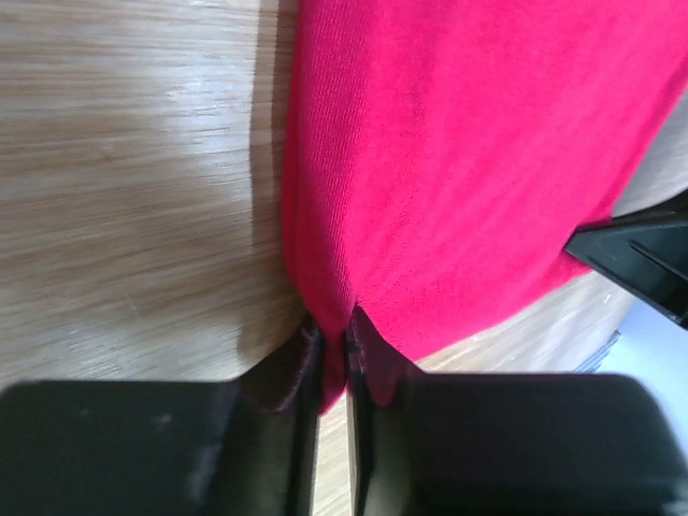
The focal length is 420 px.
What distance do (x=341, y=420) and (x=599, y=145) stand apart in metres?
0.187

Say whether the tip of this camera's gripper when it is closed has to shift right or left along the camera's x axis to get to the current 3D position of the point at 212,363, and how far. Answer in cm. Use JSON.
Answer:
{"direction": "left", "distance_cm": 3.8}

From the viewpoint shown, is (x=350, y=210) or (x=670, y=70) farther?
(x=670, y=70)

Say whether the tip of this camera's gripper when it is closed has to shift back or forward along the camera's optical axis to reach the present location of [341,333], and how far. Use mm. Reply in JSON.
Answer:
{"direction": "back", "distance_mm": 22}

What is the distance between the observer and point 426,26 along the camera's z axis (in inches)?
4.21

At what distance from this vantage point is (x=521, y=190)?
7.16 inches

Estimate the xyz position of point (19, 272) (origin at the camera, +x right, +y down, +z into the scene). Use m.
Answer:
(-0.065, 0.002, 0.084)

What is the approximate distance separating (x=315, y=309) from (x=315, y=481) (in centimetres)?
5.8

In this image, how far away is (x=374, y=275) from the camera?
14.5 centimetres

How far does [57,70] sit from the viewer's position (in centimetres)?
7.1

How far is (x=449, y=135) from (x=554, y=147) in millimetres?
73

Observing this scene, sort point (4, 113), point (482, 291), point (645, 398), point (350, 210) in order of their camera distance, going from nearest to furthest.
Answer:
point (645, 398), point (4, 113), point (350, 210), point (482, 291)

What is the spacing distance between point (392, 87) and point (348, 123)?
0.016 metres

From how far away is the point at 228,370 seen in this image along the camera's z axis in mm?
138

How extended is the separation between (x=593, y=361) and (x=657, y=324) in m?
0.104

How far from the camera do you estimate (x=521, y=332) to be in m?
0.324

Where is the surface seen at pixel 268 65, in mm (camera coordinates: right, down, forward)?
(-17, -43, 93)

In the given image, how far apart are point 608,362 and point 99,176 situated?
80.6 centimetres

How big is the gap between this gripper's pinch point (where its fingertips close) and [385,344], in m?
0.045

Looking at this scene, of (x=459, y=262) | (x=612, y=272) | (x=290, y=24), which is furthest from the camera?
(x=612, y=272)

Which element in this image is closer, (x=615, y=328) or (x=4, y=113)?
(x=4, y=113)

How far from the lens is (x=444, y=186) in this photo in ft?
0.475

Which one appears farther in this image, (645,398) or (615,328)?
(615,328)

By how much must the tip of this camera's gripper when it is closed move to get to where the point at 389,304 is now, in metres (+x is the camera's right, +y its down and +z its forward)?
(0.020, -0.001, 0.011)

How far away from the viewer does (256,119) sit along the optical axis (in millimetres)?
98

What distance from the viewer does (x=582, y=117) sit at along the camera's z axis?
182 mm

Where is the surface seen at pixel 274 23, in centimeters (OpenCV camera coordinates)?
(-1.5, -5.0, 8.9)
